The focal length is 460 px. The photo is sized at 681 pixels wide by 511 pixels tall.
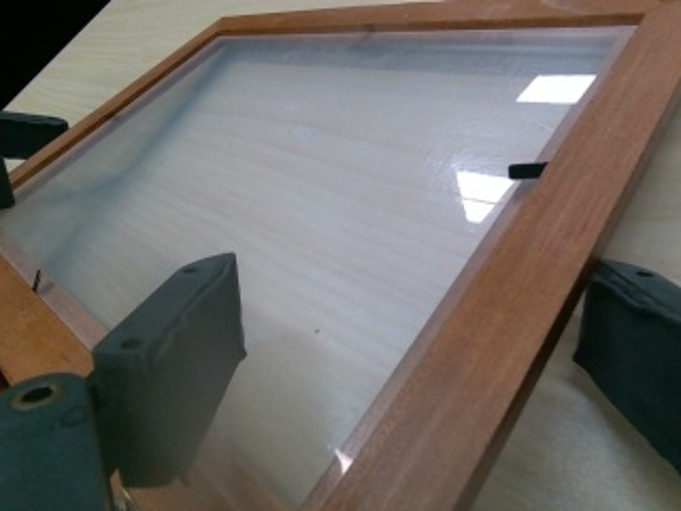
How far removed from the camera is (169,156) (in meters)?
0.25

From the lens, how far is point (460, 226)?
0.14 meters

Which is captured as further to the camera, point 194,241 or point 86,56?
point 86,56

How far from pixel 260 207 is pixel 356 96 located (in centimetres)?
6.5

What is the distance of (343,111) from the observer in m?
0.20

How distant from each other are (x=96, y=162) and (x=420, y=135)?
0.21 m

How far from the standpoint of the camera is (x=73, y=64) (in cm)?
43.9

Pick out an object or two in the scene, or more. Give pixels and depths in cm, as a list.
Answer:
- lid [518,267]: 8.2 cm

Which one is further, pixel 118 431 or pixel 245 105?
pixel 245 105

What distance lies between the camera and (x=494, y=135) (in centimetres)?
15.4

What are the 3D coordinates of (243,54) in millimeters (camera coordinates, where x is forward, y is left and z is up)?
(281, 57, 121)

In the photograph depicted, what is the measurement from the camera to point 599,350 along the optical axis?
0.266 ft

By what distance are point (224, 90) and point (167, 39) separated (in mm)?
132

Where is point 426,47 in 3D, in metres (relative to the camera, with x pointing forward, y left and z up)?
(0.198, -0.038, 0.090)

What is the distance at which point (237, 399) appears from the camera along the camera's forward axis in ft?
0.48

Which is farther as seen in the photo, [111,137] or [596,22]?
[111,137]

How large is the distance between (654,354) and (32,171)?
0.29 meters

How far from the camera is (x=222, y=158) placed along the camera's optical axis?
8.99 inches
